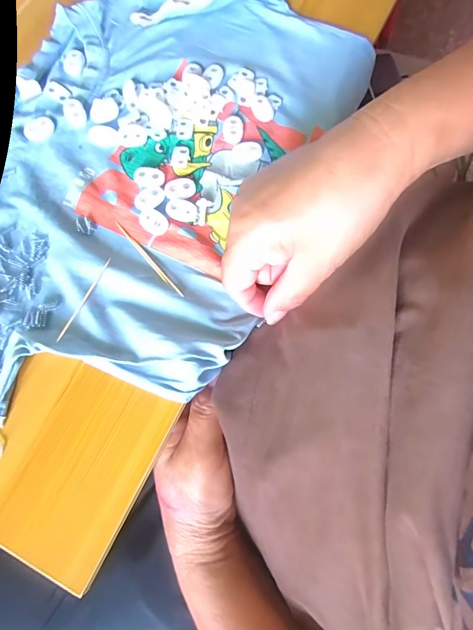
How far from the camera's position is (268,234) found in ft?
0.597

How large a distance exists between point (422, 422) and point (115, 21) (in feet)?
1.294

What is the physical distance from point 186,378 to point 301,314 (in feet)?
0.260

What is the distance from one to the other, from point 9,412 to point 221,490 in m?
0.140

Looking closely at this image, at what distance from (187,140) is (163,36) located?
0.111m

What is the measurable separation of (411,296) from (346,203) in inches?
2.20

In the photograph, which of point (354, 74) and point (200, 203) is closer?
point (200, 203)

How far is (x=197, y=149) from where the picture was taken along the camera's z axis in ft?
0.903

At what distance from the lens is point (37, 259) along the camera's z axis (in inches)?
9.83

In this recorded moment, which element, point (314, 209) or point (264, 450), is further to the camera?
point (264, 450)

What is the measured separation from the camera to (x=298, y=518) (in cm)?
19.1

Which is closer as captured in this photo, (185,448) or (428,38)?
(185,448)

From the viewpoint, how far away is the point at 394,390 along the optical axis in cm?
16.4

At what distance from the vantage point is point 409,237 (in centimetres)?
20.5

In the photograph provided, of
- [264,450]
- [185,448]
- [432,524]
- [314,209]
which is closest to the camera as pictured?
[432,524]

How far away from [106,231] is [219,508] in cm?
20.0

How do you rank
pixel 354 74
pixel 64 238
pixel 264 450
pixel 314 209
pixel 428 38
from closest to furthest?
1. pixel 314 209
2. pixel 264 450
3. pixel 64 238
4. pixel 354 74
5. pixel 428 38

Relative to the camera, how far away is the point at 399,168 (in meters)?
0.166

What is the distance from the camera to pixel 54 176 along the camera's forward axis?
272 mm

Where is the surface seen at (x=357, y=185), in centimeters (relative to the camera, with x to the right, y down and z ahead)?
(5.6, -6.0, 16.7)

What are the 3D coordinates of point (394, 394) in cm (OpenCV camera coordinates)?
(7.1, 3.6, 16.3)

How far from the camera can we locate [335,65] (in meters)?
0.296

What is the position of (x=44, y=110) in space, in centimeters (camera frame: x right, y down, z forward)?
(-15.4, -16.4, 28.9)
